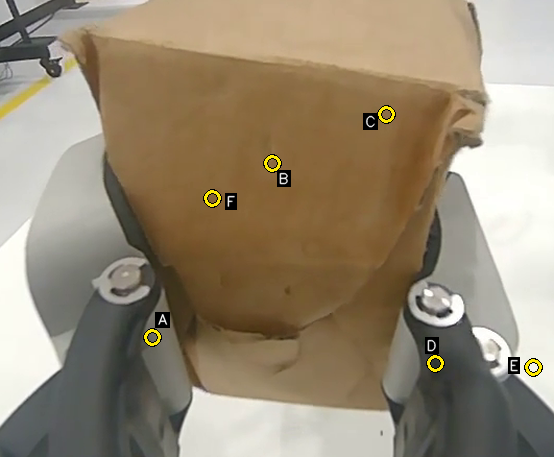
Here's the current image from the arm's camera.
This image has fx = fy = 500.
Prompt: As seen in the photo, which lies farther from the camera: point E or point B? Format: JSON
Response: {"value": "point E"}

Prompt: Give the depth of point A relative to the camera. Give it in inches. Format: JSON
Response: {"value_in": 3}

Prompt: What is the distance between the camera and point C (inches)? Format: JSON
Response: {"value_in": 3}

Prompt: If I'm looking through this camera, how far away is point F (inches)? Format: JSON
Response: {"value_in": 4}

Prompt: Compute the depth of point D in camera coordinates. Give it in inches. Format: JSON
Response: {"value_in": 3}

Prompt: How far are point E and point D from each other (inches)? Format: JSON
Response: {"value_in": 10}

